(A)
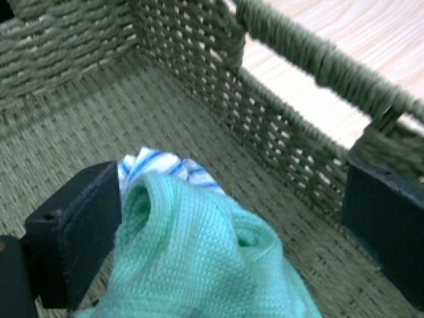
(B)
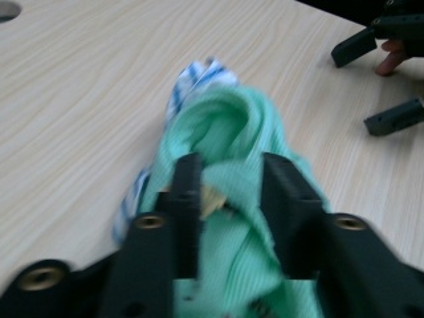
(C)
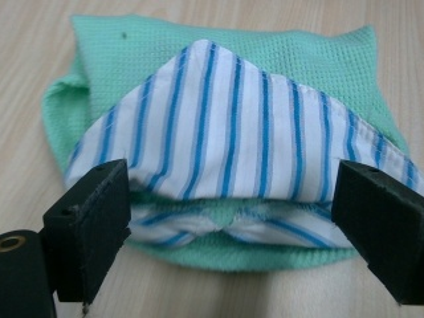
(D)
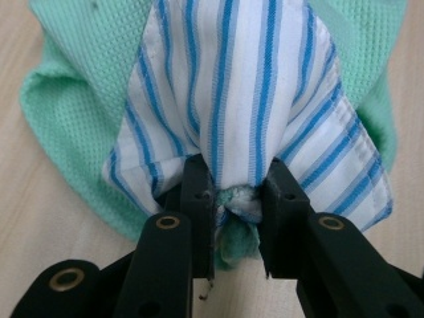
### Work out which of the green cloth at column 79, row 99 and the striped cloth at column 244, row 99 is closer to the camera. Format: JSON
{"result": "striped cloth"}

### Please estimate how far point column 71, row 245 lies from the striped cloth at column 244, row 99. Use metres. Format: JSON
{"result_m": 0.095}

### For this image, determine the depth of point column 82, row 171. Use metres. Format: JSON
{"result_m": 0.108}

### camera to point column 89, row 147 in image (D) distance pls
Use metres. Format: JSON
{"result_m": 0.112}

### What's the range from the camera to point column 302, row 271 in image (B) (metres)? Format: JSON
{"result_m": 0.079}

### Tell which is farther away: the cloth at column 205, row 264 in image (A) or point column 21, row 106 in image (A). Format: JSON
{"result": "point column 21, row 106 in image (A)"}

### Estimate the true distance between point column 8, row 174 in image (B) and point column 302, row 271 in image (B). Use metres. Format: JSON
{"result_m": 0.197}

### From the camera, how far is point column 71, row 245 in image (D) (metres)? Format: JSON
{"result_m": 0.120}

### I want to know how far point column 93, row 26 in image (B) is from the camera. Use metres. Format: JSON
{"result_m": 0.296}

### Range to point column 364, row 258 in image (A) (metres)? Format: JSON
{"result_m": 0.188}

